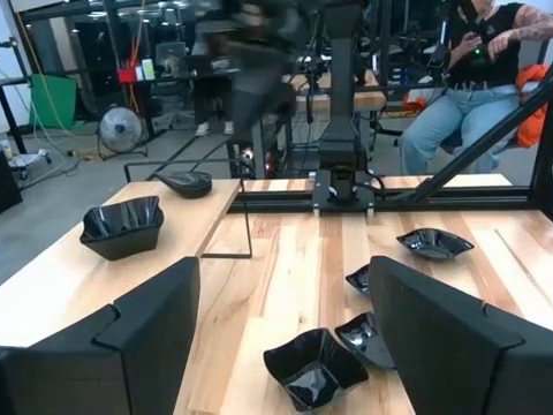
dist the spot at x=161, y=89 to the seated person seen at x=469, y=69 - 141.9 in.
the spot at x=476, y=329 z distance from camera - 2.6 in.
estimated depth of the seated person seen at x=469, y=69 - 78.2 in.
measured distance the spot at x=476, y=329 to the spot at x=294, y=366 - 15.0 in.
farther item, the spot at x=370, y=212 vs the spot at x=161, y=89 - The spot at x=161, y=89.
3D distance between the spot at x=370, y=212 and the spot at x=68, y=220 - 108.7 in.
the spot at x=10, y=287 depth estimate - 14.6 in.
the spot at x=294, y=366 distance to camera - 16.3 in.
